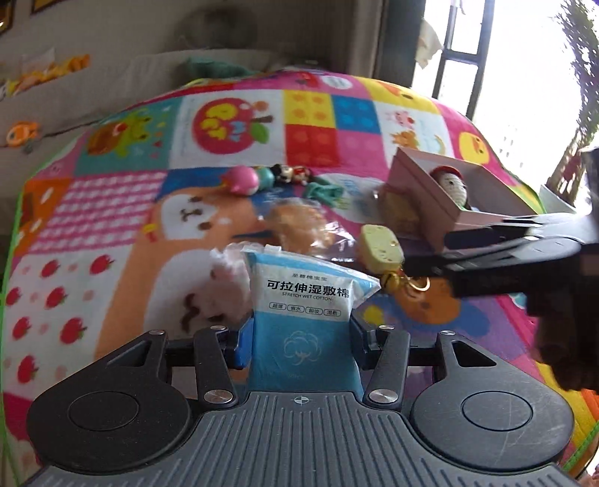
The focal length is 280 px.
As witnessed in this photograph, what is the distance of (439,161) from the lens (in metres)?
0.43

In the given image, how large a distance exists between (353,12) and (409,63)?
40.5 centimetres

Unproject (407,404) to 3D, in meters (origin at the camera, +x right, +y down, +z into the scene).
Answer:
(0.028, 0.041, 0.062)

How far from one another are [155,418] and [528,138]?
269.4cm

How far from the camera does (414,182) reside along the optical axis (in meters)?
0.36

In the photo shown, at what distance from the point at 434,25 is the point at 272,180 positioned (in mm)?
3619

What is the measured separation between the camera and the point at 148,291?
8.68 inches

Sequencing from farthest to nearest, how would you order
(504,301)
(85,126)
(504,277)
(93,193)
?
(85,126)
(93,193)
(504,301)
(504,277)

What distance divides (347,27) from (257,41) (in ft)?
1.61

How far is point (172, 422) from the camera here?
48 millimetres

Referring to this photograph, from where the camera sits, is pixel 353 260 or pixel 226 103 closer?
pixel 353 260

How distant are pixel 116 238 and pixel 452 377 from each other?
33.8 centimetres

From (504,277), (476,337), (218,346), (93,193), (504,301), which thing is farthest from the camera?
(93,193)

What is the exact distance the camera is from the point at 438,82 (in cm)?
255.6

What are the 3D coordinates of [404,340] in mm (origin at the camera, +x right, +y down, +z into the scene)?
(36, 32, 88)

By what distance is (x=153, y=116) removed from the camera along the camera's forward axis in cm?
42.9

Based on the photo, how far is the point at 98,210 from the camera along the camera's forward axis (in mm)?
323

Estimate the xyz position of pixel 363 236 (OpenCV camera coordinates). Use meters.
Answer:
(0.061, -0.011, 0.274)

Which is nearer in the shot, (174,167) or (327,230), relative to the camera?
(327,230)

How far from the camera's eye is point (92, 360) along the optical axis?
159 mm

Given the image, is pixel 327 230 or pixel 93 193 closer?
pixel 327 230

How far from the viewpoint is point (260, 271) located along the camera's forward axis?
132 mm

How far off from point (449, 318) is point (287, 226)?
0.18 metres
